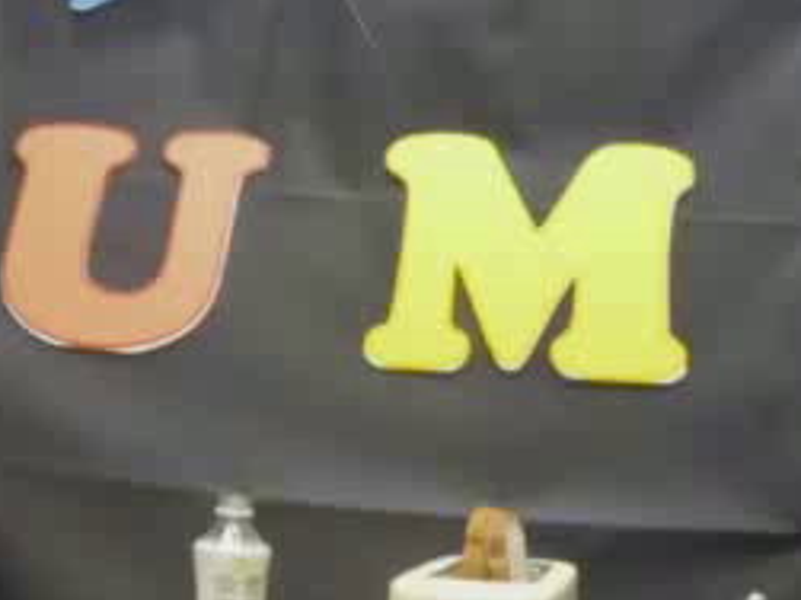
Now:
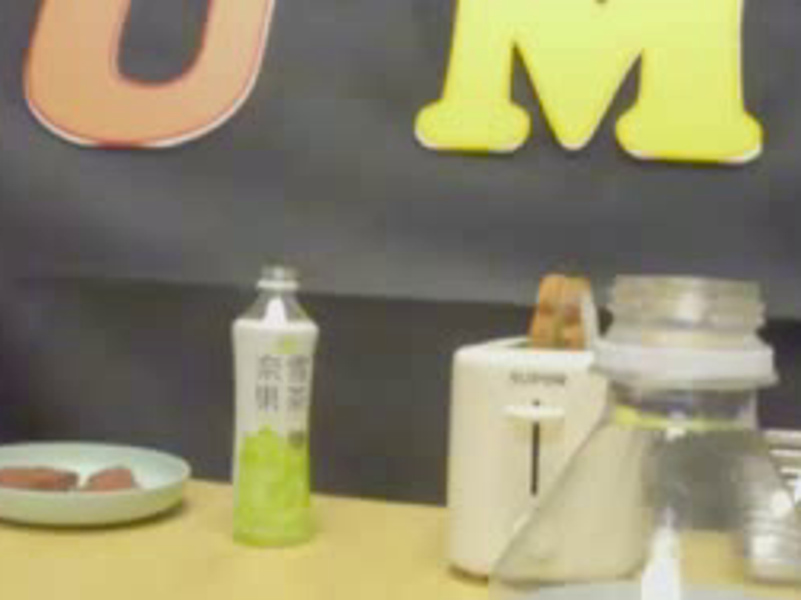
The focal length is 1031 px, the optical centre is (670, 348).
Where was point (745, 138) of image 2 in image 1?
[671, 361]
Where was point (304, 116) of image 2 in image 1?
[261, 330]
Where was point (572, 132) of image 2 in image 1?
[510, 354]
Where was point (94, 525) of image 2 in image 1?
out of view
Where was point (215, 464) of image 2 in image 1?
out of view
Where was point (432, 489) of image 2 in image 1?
out of view
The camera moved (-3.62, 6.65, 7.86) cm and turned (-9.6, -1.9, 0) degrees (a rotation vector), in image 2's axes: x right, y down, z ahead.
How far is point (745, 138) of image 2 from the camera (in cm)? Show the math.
Match in image 1: (671, 361)
Lens distortion: too large to triangulate
Depth ~ 94.1 cm
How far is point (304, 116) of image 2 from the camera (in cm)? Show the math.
Match in image 1: (261, 330)
Lens distortion: too large to triangulate
Depth ~ 93.1 cm
